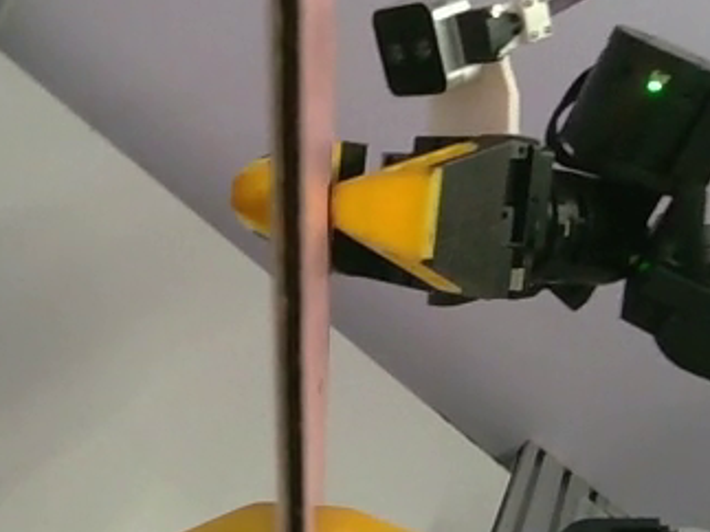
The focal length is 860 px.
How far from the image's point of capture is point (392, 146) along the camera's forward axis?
2.580 feet

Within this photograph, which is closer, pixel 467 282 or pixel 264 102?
pixel 467 282

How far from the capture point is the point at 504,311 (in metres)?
0.800

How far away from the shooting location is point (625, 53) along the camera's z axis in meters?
0.340

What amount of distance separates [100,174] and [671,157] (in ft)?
1.778

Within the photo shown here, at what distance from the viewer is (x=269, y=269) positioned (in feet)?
2.680

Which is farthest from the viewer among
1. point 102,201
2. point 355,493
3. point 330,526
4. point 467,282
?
point 102,201

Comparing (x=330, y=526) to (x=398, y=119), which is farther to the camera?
(x=398, y=119)

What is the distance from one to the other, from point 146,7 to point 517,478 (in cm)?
56.1

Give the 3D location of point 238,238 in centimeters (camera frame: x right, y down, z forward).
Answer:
(-11.5, -2.7, 84.1)

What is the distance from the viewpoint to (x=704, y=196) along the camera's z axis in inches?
14.12

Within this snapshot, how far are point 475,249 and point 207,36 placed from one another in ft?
1.893

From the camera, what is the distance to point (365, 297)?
2.765 ft

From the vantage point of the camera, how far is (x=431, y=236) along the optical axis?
0.301 meters

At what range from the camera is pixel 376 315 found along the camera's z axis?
0.845m

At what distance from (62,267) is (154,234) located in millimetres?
113

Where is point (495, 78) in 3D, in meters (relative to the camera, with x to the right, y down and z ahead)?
(0.061, -0.082, 0.379)
